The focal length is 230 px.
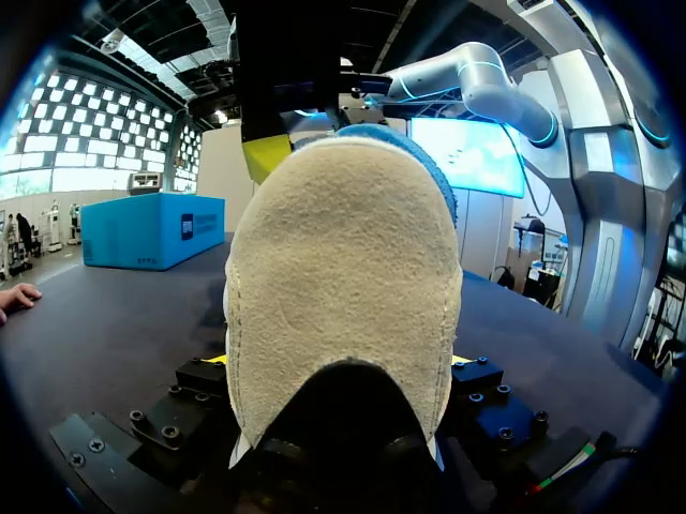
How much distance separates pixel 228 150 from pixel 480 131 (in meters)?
2.620

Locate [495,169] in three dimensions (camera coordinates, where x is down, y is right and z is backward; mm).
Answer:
(-774, 1291, -1456)

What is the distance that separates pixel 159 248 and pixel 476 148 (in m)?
2.131

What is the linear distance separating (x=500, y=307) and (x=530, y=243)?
9.017 ft

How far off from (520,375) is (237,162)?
108.16 inches

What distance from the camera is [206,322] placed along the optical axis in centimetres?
18.8

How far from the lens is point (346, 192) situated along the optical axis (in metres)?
0.047

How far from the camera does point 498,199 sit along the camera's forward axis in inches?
83.53

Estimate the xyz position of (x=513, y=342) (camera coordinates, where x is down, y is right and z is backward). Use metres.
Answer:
(0.083, 0.180, -0.175)

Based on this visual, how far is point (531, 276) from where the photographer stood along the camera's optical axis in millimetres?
1817

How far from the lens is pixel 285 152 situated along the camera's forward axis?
0.083 m

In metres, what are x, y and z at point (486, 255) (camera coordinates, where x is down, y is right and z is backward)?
(-0.082, 1.743, -2.331)

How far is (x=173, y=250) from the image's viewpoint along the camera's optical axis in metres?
0.347

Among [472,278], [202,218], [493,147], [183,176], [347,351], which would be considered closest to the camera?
[347,351]

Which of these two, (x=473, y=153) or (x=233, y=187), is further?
(x=233, y=187)

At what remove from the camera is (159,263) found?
312 millimetres

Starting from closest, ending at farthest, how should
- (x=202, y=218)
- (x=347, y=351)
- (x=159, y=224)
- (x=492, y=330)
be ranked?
1. (x=347, y=351)
2. (x=492, y=330)
3. (x=159, y=224)
4. (x=202, y=218)

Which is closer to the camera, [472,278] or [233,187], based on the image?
[472,278]

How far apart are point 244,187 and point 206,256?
2128 millimetres

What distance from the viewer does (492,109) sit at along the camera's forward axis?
1.024 feet

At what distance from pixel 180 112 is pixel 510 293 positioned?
7613 millimetres

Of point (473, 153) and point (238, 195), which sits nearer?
point (473, 153)

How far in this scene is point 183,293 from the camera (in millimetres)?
242
